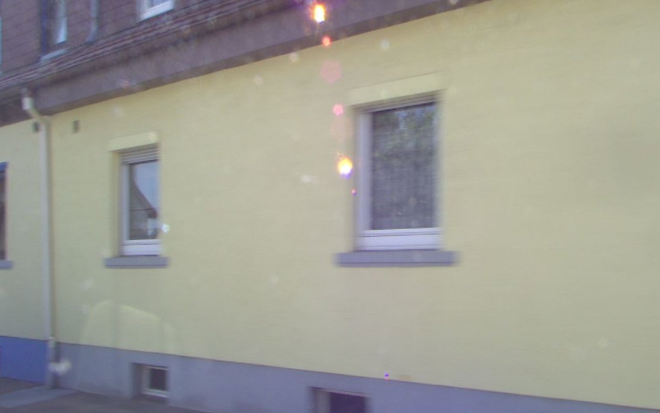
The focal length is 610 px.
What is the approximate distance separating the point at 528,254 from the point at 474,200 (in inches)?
23.6

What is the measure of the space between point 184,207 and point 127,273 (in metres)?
1.22

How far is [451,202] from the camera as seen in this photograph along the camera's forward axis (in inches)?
192

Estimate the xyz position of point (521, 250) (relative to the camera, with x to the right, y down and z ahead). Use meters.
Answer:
(1.43, 0.31, 4.47)

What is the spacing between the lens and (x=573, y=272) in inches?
167

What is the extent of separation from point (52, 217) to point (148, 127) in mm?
2185

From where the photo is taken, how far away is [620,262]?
4052 mm

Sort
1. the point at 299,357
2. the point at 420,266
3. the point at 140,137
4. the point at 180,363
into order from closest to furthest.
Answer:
the point at 420,266 → the point at 299,357 → the point at 180,363 → the point at 140,137

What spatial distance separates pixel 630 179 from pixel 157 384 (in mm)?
5611

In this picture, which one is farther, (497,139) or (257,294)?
(257,294)

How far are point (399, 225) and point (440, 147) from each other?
774 millimetres

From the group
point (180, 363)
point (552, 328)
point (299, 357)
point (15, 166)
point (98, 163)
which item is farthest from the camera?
point (15, 166)

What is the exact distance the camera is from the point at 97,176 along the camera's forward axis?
7795mm

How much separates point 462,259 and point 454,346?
667 mm

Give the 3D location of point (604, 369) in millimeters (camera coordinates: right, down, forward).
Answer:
(1904, 1085, 4031)

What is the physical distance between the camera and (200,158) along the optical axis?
668 cm

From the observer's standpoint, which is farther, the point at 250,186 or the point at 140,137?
the point at 140,137

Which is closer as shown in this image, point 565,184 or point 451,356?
point 565,184

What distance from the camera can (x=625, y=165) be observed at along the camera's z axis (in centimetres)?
411

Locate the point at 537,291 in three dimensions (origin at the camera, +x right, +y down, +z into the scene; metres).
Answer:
(1.53, 0.60, 4.38)

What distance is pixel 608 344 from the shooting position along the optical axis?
404 centimetres

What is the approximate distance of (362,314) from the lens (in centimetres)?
528

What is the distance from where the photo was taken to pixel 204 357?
253 inches
